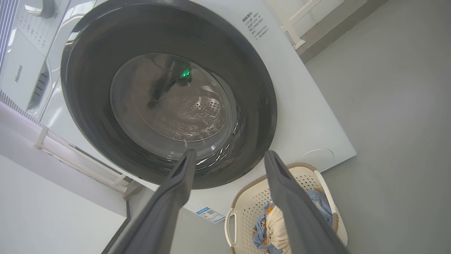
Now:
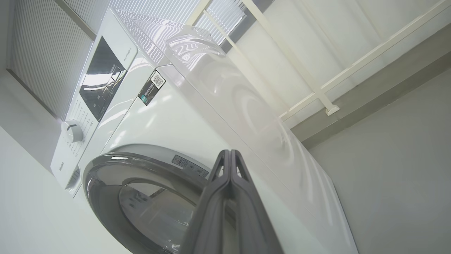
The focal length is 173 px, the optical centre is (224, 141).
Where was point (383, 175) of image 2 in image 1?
[346, 84]
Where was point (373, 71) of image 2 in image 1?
[332, 7]
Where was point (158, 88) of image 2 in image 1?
out of view
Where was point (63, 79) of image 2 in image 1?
out of view
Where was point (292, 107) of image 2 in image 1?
hidden
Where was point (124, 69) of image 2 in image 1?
out of view
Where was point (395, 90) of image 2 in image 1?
[352, 21]
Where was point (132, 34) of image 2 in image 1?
out of view
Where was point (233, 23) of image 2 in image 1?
out of view
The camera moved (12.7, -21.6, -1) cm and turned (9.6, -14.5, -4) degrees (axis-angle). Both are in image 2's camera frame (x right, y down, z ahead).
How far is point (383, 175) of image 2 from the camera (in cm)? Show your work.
In image 1: (346, 84)
Lens distortion: too large to triangulate
Estimated depth ≈ 61.8 cm
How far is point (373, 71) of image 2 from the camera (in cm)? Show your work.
In image 1: (332, 7)
Lens distortion: too large to triangulate
Estimated depth ≈ 101.0 cm
